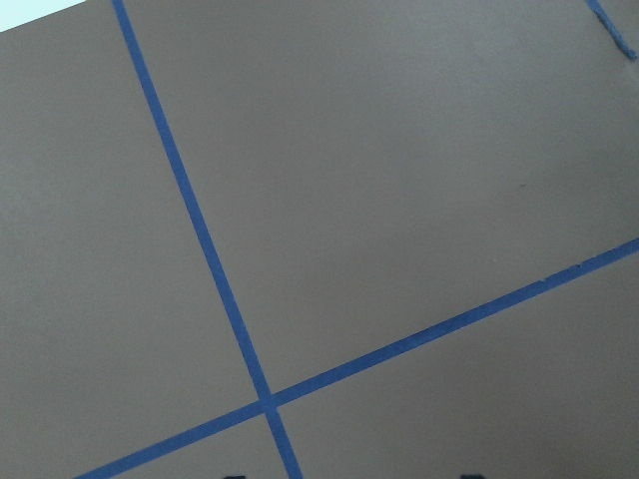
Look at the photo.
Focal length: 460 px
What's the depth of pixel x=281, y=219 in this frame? Close to 38.4 cm.
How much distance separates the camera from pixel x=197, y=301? 37.0 cm or so.
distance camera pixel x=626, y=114 Its depth is about 39.7 cm.
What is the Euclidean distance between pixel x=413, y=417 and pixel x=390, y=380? Roughly 3.1 cm.
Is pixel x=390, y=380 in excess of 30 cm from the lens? yes
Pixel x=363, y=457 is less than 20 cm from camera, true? no
